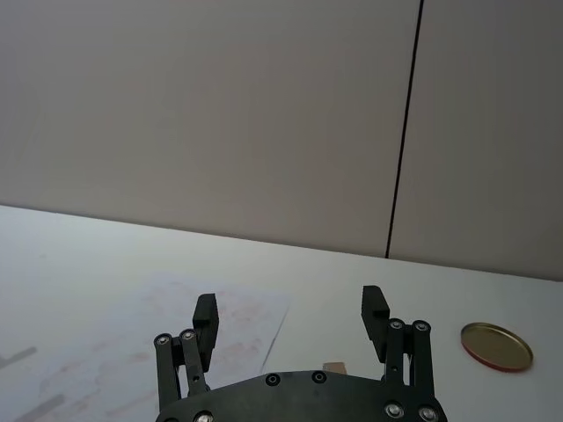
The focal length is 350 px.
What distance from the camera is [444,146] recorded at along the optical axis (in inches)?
18.33

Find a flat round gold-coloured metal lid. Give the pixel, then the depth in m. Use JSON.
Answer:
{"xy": [497, 345], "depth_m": 0.373}

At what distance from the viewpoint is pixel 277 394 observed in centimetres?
9.7

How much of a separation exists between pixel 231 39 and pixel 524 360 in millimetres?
520

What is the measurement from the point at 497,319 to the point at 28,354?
52.6cm

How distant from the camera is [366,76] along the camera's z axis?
455 mm

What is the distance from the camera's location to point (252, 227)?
1.923 ft

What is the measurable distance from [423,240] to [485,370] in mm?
212

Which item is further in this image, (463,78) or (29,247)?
(29,247)

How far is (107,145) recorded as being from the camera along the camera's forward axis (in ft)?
1.94

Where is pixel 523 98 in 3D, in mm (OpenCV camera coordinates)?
(301, -139, 423)

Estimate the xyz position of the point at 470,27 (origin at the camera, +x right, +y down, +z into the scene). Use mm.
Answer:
(227, -219, 408)

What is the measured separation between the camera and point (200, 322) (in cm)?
15.0

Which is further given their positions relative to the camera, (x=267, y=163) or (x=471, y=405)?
(x=267, y=163)

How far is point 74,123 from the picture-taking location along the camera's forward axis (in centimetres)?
59.0

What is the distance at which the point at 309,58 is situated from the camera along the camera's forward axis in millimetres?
463

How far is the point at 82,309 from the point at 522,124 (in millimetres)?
595

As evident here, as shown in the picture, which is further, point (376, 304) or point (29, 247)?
point (29, 247)
